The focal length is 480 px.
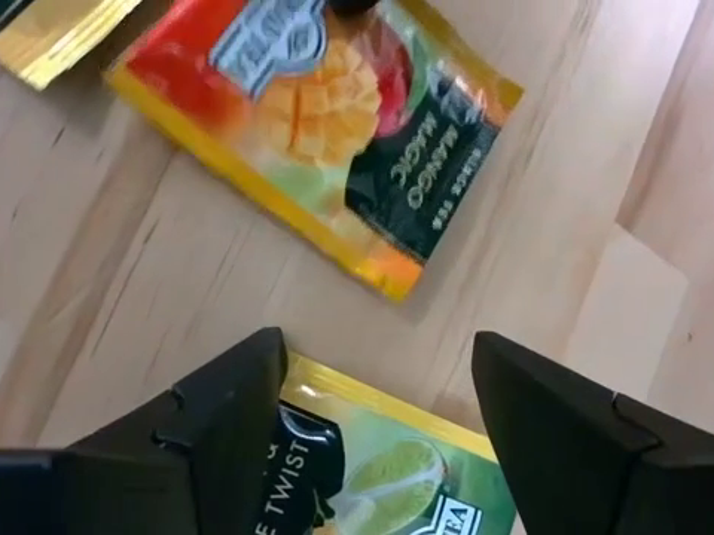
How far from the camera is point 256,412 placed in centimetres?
8.5

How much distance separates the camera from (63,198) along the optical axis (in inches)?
3.47

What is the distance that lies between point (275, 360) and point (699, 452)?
69mm

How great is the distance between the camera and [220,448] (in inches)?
2.67

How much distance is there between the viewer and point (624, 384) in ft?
0.495

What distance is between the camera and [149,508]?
47 mm

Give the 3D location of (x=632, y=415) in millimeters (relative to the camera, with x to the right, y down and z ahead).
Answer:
(39, 21, 69)

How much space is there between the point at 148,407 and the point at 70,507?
0.111 ft

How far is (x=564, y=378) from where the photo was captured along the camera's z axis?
0.269 ft

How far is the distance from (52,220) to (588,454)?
0.320 feet

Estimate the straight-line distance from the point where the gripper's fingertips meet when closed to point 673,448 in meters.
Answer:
0.059

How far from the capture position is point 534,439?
0.081 meters

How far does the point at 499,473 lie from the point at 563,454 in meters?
0.056

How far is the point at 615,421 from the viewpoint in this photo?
67 mm

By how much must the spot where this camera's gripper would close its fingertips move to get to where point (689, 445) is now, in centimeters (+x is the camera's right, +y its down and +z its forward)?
(3.5, 0.2, -4.8)

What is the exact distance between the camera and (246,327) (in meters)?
0.104

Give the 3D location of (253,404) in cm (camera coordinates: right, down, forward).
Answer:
(-1.8, 2.4, 8.3)

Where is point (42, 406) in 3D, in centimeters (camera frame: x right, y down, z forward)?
(-6.0, 2.7, 8.9)
